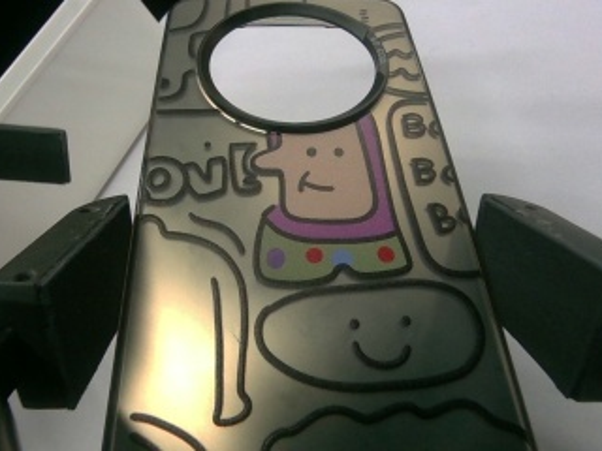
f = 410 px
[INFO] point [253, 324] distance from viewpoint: 3.1 inches
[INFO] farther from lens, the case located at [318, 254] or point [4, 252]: Point [4, 252]
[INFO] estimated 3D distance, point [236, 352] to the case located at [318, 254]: 1.0 inches
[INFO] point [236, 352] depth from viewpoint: 3.0 inches
